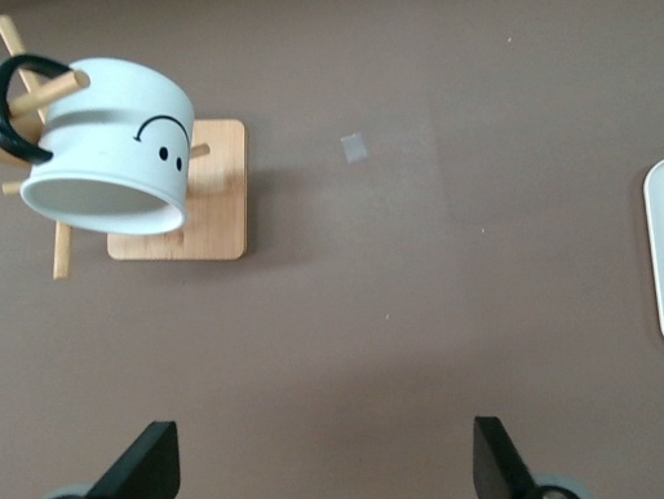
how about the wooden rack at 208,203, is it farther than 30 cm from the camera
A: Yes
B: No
A
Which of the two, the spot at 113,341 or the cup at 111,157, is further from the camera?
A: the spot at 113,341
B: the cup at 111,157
A
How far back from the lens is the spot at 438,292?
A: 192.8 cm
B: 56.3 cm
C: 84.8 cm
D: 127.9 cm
B
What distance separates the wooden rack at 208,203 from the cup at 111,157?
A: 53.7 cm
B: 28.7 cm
B
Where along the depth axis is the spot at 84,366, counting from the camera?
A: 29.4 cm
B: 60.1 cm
B
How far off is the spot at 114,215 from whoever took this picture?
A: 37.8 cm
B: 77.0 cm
A
